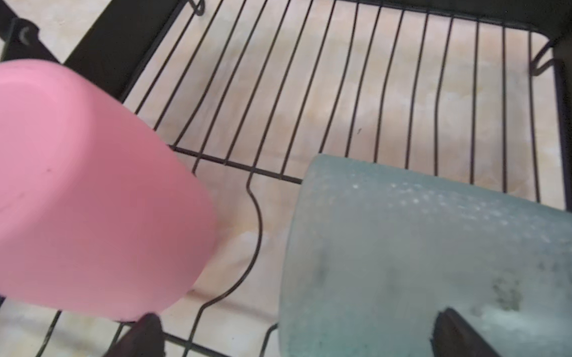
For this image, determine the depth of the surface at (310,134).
About 230 mm

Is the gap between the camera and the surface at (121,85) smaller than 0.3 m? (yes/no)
Yes

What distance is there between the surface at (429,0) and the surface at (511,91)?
About 84 mm

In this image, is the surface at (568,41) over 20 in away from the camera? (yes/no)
No

